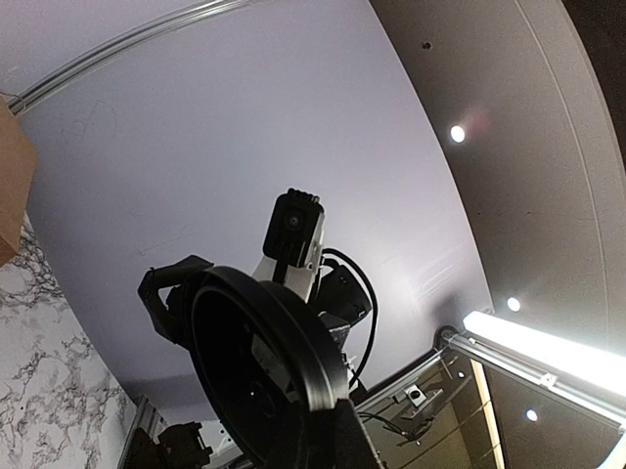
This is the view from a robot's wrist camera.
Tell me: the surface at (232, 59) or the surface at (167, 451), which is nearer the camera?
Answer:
Pretty sure it's the surface at (167, 451).
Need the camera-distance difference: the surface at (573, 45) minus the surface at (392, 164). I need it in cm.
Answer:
It's 24 centimeters farther away.
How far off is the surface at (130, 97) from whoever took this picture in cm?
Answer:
59 centimeters, roughly.
